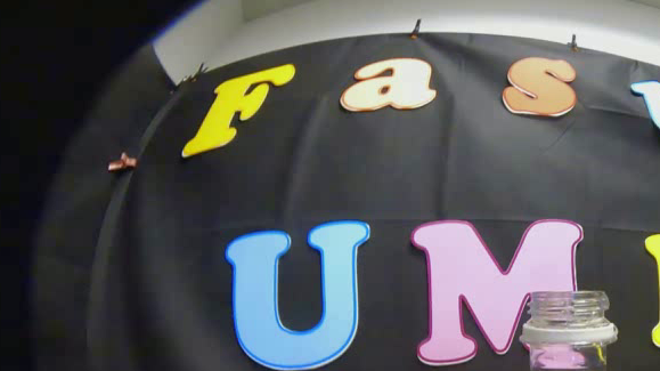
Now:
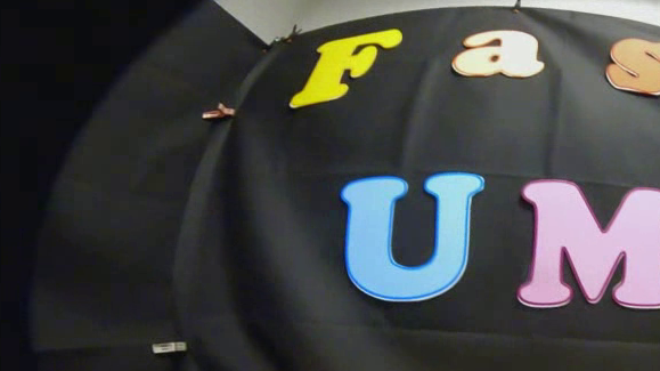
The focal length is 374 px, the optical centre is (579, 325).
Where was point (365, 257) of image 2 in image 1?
[254, 323]
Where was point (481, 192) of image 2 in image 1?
[367, 241]
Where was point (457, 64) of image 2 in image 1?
[345, 99]
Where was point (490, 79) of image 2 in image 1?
[379, 113]
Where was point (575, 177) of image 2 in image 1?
[469, 215]
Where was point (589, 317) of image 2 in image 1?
[499, 370]
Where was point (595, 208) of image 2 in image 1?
[493, 248]
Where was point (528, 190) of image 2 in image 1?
[418, 234]
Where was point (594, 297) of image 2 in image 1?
[502, 347]
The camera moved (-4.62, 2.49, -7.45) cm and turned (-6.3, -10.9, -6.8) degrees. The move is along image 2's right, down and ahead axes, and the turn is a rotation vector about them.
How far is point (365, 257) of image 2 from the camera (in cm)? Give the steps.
Same point in image 1: (254, 323)
Lens distortion: too large to triangulate
Depth ≈ 65.6 cm
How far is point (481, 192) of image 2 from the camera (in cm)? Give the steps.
Same point in image 1: (367, 241)
Lens distortion: too large to triangulate
Depth ≈ 70.6 cm
